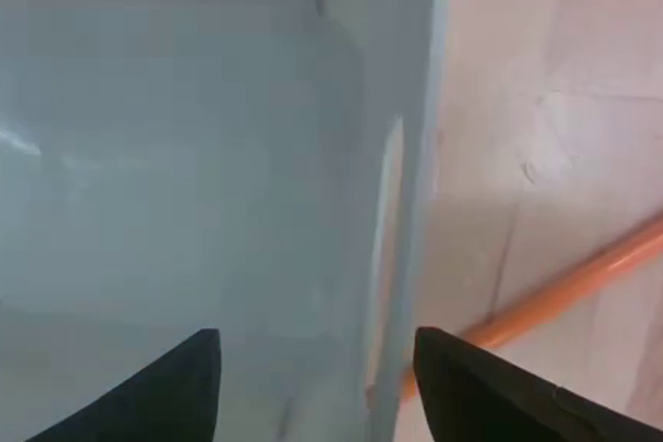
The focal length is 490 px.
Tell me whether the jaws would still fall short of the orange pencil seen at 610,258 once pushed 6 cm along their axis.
No.
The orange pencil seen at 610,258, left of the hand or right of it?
Right.
